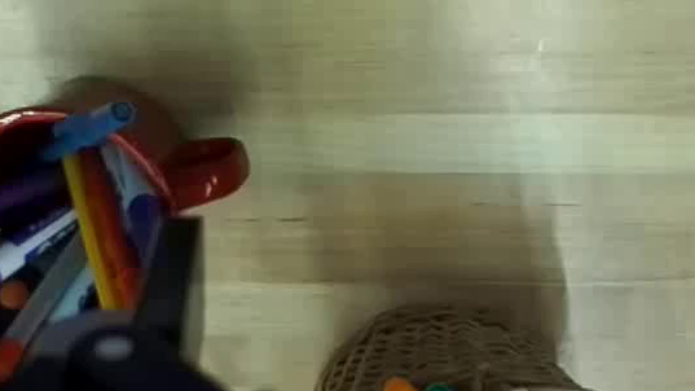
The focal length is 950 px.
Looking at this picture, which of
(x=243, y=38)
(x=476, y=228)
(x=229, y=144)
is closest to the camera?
(x=229, y=144)

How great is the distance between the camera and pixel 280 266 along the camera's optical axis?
43.4cm

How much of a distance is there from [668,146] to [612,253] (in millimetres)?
53

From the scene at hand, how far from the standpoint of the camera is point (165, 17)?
0.397m

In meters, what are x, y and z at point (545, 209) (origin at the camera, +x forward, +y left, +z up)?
(0.428, -0.087, -0.006)

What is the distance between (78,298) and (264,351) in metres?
0.123

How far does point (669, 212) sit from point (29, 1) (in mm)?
293

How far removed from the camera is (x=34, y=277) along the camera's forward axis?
0.347 metres

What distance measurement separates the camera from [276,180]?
0.421 metres

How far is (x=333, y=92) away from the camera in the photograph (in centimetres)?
40.9

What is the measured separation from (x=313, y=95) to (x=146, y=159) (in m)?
0.099

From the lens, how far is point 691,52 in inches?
16.03

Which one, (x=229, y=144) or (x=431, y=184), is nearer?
(x=229, y=144)

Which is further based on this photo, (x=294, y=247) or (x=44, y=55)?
(x=294, y=247)

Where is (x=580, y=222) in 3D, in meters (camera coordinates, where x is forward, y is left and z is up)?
(0.430, -0.103, -0.011)

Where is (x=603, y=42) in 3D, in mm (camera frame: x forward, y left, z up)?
(405, -108, 65)

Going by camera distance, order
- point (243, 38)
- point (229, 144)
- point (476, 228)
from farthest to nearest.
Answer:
point (476, 228), point (243, 38), point (229, 144)

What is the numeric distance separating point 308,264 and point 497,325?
0.089 metres

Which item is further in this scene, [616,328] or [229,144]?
[616,328]

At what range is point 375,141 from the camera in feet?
1.366

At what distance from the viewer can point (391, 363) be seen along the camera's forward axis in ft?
1.234

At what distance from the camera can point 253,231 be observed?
429 mm

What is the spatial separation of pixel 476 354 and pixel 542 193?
8.9cm
